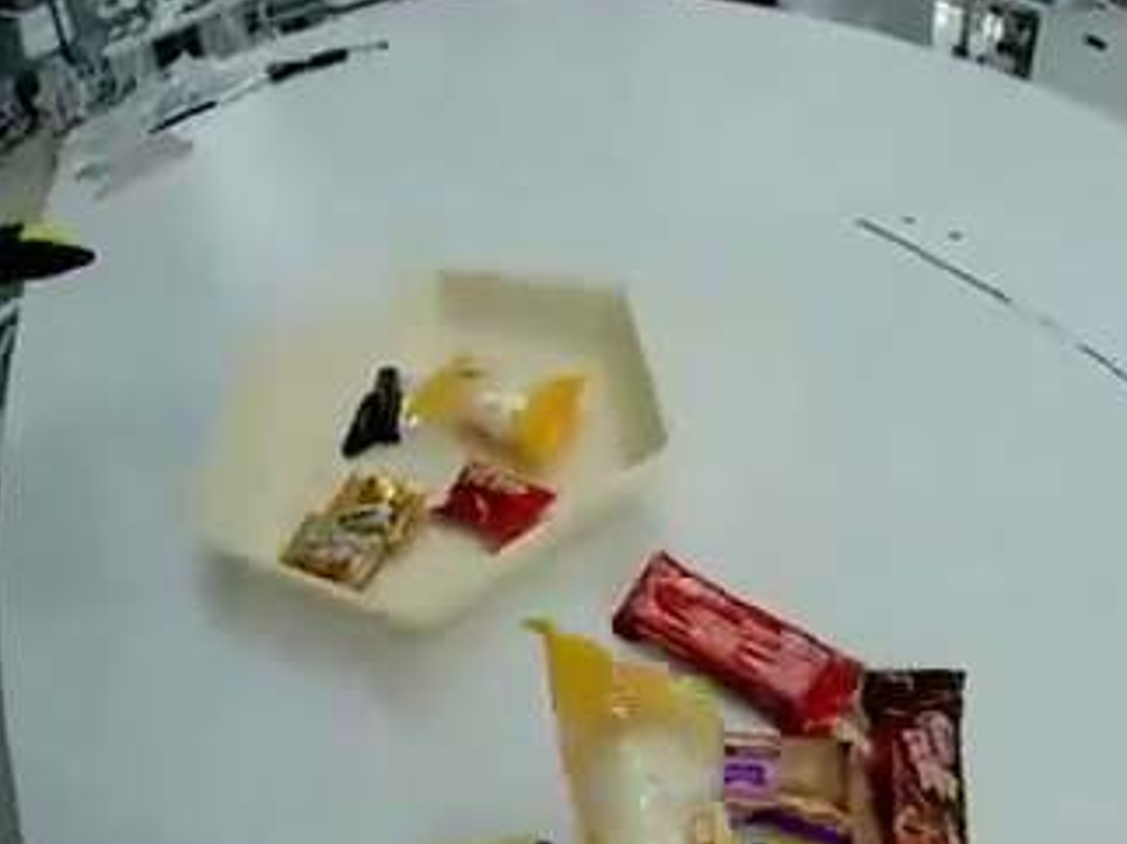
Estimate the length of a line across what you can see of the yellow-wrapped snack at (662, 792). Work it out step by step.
Actual span ≈ 2.5 cm
Edges: (576, 806), (714, 785)
Span in pixels = sqrt((714 - 576)^2 + (806 - 785)^2) = 140 px
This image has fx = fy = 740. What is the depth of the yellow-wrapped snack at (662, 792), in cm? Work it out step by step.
Distance from the camera = focal length * actual span / span in pixels = 740 * 2.5 / 140 = 13.2 cm
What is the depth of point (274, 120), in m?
0.750
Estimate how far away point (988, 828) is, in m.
0.208
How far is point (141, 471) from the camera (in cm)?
32.7
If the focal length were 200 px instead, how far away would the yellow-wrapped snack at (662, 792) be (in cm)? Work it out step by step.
Distance from the camera = focal length * actual span / span in pixels = 200 * 2.5 / 140 = 3.6 cm
